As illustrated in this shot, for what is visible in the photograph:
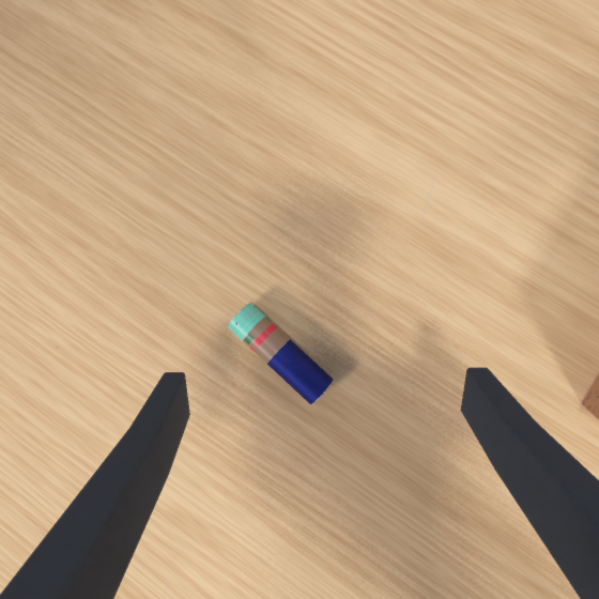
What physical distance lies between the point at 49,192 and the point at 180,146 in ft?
0.34

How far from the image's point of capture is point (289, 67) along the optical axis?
25.9 centimetres

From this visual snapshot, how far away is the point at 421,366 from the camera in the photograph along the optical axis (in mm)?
266

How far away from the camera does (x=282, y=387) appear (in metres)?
0.29

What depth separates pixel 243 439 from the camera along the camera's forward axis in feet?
0.98

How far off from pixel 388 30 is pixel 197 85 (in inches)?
4.61

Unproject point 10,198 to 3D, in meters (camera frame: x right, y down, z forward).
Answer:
(-0.206, -0.072, 0.315)

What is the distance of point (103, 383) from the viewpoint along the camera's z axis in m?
0.32

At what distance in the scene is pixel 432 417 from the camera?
26.9cm

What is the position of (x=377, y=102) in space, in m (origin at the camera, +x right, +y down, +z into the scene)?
(0.044, -0.112, 0.251)

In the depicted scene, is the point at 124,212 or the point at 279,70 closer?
the point at 279,70

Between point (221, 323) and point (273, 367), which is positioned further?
point (221, 323)

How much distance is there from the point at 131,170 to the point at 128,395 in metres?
0.16

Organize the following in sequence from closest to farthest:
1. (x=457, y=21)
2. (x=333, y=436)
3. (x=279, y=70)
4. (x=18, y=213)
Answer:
(x=457, y=21)
(x=279, y=70)
(x=333, y=436)
(x=18, y=213)

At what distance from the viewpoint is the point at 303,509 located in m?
0.30

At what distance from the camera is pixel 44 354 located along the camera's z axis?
1.073 feet

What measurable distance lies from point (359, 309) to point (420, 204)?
0.232ft
